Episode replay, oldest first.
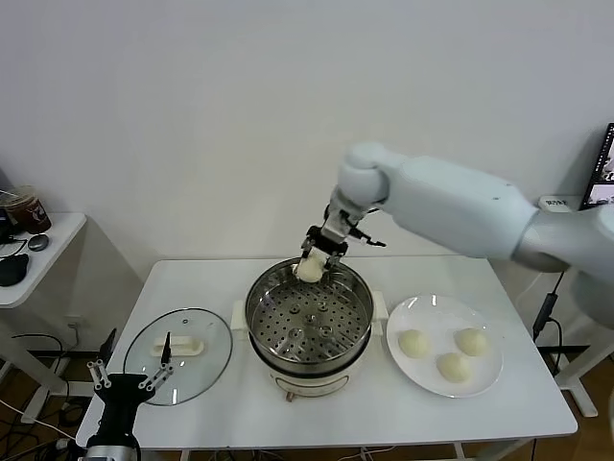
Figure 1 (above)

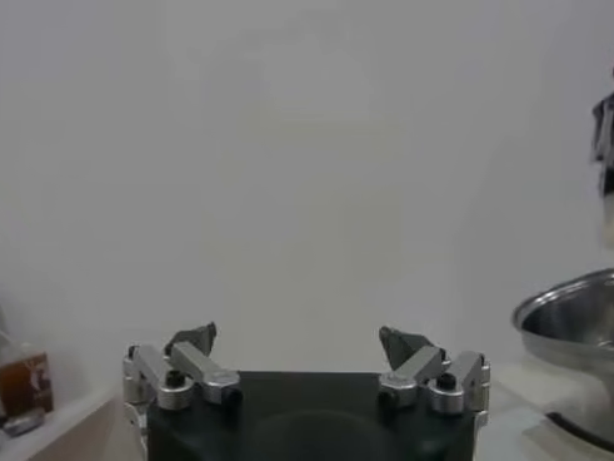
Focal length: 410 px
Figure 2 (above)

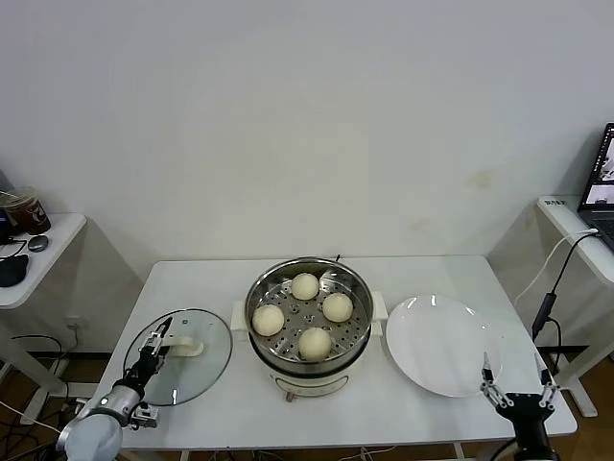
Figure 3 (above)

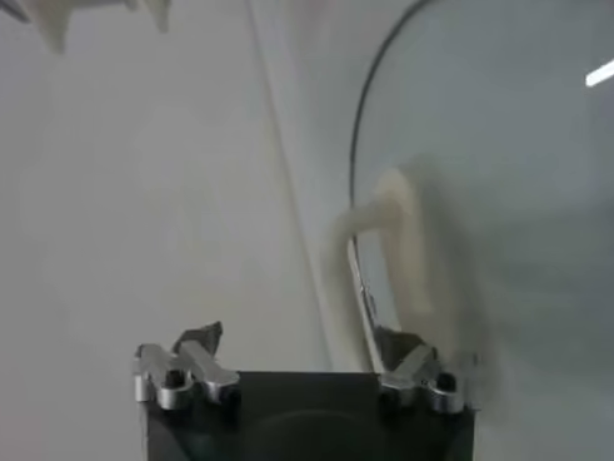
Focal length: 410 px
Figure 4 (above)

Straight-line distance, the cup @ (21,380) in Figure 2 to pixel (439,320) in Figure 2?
approx. 682mm

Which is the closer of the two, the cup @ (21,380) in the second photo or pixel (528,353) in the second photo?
pixel (528,353) in the second photo

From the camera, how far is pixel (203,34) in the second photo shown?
approx. 723mm

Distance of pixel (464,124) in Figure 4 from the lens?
approx. 199mm

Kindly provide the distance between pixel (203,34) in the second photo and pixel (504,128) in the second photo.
approx. 541mm

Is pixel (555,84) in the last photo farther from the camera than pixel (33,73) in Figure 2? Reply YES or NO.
NO

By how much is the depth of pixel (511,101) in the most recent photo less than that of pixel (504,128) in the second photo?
524mm

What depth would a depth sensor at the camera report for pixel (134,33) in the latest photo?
approx. 571mm

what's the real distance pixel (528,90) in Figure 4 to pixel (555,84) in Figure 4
approx. 12mm

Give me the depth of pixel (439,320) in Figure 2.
approx. 689mm

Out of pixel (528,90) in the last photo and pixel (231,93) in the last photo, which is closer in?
pixel (528,90) in the last photo

